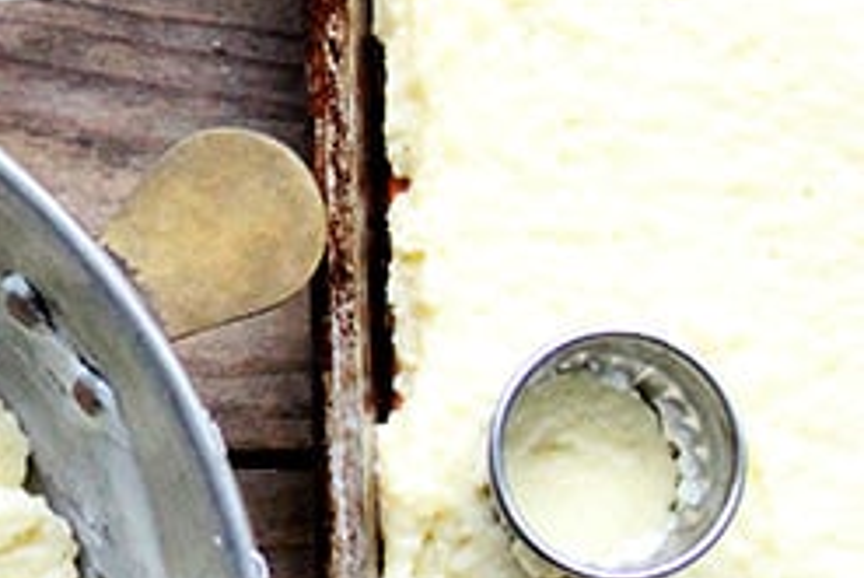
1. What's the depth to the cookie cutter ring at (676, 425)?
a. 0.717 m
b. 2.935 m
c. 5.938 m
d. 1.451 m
a. 0.717 m
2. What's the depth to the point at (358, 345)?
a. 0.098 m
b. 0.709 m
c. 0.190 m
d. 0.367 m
b. 0.709 m
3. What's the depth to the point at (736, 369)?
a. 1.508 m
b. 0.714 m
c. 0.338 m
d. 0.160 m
b. 0.714 m
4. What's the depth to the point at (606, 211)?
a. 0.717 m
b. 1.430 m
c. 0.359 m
a. 0.717 m
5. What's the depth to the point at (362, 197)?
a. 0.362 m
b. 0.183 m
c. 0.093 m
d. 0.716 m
d. 0.716 m
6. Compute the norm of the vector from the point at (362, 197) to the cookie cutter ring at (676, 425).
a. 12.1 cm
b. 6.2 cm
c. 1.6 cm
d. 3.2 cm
b. 6.2 cm
